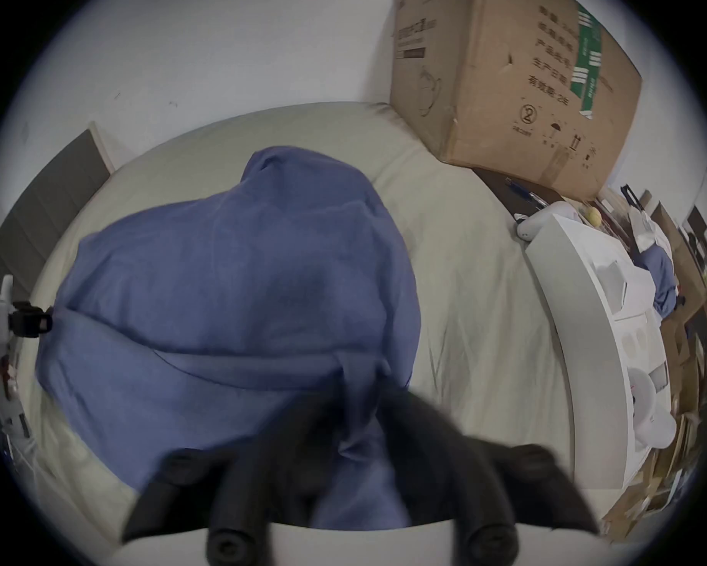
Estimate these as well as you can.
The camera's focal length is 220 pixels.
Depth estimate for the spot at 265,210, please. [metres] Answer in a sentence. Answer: The spot at 265,210 has a depth from the camera of 0.197 m.
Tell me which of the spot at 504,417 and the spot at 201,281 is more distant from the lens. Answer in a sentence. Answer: Ranking the spot at 504,417 and the spot at 201,281 by depth, the farther comes out as the spot at 201,281.
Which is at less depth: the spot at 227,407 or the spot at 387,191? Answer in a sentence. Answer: Between the spot at 227,407 and the spot at 387,191, the lens is nearest to the spot at 227,407.
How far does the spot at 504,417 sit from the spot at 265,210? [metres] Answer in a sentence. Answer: The spot at 504,417 lies at a distance from the spot at 265,210 of about 0.273 m.
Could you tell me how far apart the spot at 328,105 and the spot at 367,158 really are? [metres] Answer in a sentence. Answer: The 3D distance between the spot at 328,105 and the spot at 367,158 comes to 0.544 m.
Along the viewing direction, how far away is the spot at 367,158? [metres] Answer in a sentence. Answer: The camera is separated from the spot at 367,158 by 0.316 m.
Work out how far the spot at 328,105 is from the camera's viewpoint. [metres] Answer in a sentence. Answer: The camera's distance to the spot at 328,105 comes out to 0.616 m.
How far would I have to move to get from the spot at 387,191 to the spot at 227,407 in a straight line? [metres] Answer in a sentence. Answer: The spot at 387,191 and the spot at 227,407 are 0.271 m apart.
